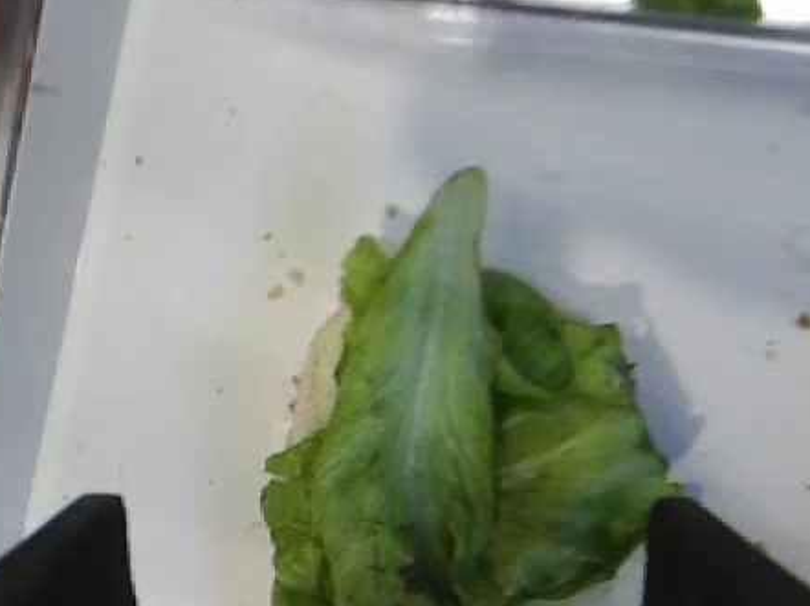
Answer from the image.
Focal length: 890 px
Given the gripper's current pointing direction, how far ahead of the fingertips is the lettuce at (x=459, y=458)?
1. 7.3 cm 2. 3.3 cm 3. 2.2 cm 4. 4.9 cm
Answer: 1.
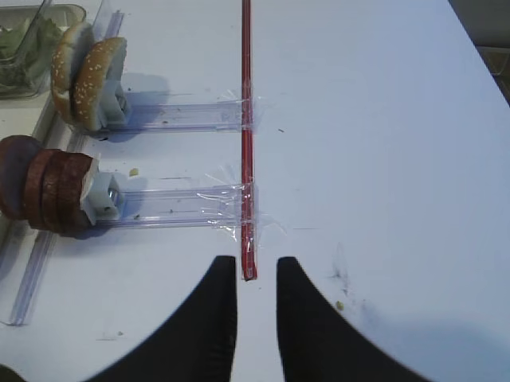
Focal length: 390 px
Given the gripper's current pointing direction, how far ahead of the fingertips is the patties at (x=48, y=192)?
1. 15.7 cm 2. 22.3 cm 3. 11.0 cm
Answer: 1.
